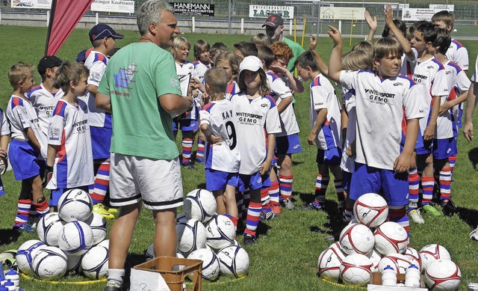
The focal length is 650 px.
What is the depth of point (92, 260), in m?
5.965
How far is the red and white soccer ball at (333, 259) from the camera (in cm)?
611.3
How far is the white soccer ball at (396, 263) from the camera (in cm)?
578.1
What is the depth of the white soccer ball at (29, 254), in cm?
595.3
